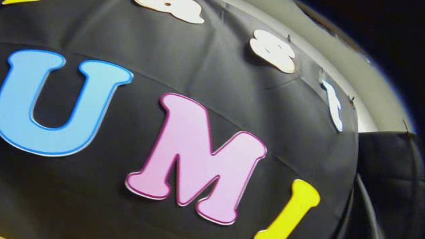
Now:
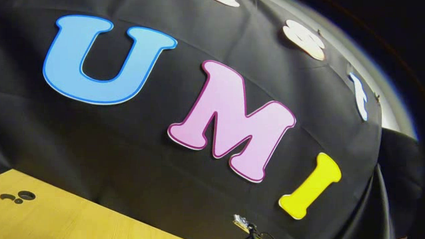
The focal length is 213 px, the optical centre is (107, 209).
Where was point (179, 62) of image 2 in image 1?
[136, 97]
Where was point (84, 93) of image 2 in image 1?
[35, 144]
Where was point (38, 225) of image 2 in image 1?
out of view
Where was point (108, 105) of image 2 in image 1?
[61, 156]
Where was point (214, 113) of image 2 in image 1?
[176, 156]
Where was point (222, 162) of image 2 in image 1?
[189, 209]
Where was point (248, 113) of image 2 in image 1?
[213, 150]
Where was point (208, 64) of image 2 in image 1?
[167, 98]
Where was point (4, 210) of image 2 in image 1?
out of view
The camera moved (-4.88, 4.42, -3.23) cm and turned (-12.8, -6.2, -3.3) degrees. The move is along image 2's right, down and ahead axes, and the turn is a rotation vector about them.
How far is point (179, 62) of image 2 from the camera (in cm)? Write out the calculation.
In image 1: (136, 97)
Lens distortion: too large to triangulate
Estimated depth ≈ 39.4 cm
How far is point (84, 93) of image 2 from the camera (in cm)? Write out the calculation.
In image 1: (35, 144)
Lens distortion: too large to triangulate
Estimated depth ≈ 45.7 cm
